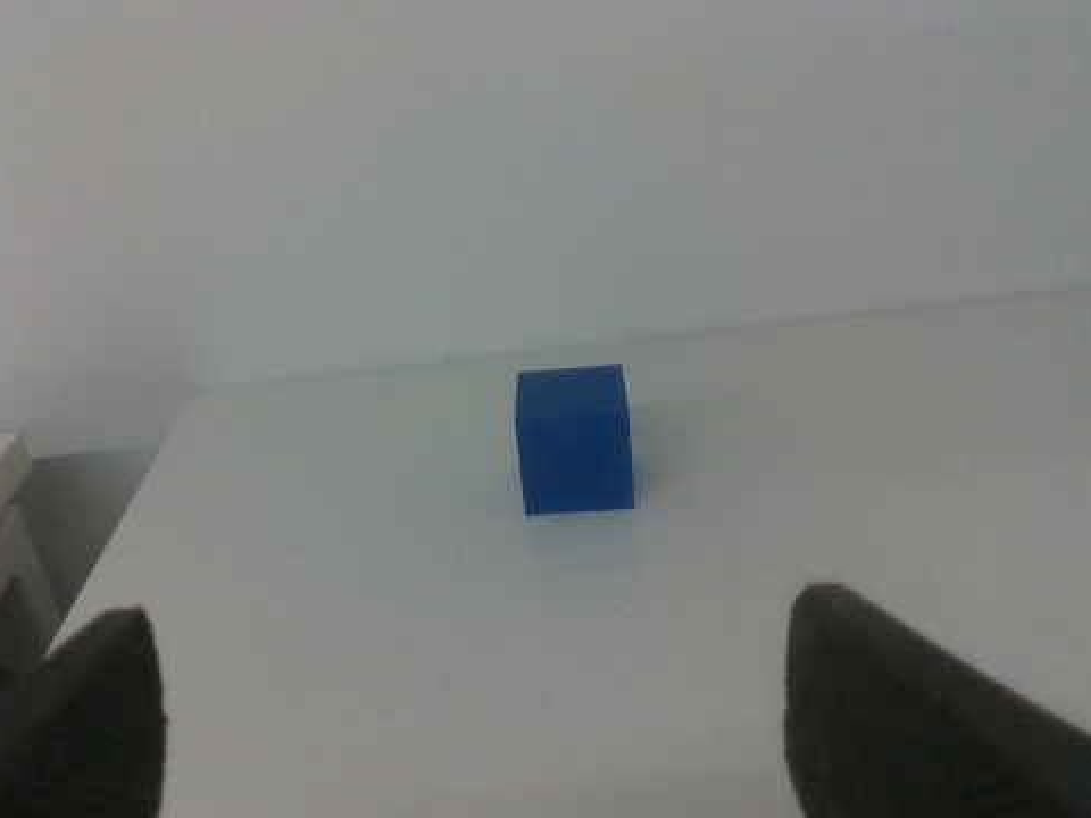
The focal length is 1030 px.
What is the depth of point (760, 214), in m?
0.611
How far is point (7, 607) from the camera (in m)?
0.646
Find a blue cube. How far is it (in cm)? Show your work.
Position in the image: (573, 419)
Endpoints: (568, 368), (578, 509)
Size in the image = sqrt((578 - 568)^2 + (509 - 368)^2) = 141 px
Physical size: about 6.6 cm
Distance from the camera = focal length * physical size / size in the image = 1030 * 6.6 / 141 = 48.2 cm
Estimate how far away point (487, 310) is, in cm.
64.6
